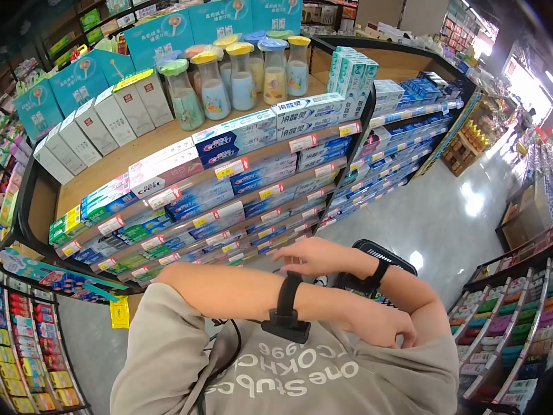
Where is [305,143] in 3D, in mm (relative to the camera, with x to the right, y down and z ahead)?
(89, -197, 628)

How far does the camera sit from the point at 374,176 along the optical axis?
4.139 feet

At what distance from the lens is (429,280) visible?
1608 millimetres

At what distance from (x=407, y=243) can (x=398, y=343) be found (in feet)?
6.030

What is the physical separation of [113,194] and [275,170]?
0.512 m

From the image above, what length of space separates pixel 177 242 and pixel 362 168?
3.376ft

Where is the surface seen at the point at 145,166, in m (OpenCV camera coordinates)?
(-0.342, -0.108, 0.473)

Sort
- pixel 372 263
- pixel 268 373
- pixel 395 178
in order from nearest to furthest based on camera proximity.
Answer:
pixel 268 373
pixel 372 263
pixel 395 178

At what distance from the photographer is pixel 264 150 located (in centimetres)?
59.9

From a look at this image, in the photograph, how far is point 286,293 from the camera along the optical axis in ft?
0.817

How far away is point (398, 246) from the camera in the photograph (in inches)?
67.10

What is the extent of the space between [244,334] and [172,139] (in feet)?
2.003

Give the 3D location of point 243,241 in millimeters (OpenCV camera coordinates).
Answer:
(-179, 182, 1136)

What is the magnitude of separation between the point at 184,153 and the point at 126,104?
0.963 feet

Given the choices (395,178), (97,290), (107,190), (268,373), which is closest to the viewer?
(268,373)

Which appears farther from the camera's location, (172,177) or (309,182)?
(309,182)

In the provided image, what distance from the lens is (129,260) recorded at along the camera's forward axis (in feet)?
2.326

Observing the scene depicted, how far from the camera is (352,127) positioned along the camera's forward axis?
0.666 m

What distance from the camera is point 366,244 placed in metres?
1.176

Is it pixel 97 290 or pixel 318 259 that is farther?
pixel 97 290

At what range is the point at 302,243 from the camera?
41.8cm

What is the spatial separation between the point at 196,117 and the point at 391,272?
649mm

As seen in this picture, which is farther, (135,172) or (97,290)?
(97,290)
